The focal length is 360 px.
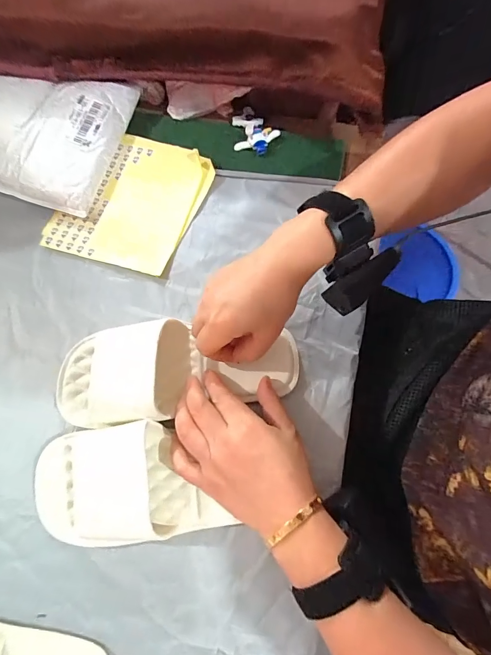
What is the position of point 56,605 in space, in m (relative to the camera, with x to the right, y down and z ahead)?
(-0.164, 0.240, 0.292)

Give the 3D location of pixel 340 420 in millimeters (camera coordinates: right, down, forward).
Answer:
(92, 92, 350)

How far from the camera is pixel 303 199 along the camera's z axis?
43.3cm

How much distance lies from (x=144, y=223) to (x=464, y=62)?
126.7 centimetres

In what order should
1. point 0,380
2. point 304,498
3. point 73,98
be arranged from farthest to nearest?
point 73,98 > point 0,380 > point 304,498

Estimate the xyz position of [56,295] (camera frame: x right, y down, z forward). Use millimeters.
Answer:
(-216, -35, 395)

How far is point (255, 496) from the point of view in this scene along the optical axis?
0.275 meters

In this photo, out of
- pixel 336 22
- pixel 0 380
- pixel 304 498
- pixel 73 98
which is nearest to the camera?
pixel 304 498

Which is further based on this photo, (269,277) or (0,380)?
(0,380)

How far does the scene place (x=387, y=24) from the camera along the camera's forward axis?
3.312ft

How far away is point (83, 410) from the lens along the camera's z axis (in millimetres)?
336

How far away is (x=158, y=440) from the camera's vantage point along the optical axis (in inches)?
12.94

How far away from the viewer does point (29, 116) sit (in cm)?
44.9

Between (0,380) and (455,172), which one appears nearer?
(455,172)

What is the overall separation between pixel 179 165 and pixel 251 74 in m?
0.129

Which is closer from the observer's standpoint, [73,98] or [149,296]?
[149,296]

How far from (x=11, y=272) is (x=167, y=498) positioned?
314 millimetres

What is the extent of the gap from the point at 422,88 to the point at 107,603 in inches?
60.62

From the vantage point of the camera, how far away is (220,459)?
27.8 cm

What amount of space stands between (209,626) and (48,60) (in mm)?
667

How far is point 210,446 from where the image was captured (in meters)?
0.282

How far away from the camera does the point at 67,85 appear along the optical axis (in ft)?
1.487

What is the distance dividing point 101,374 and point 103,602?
0.199 meters
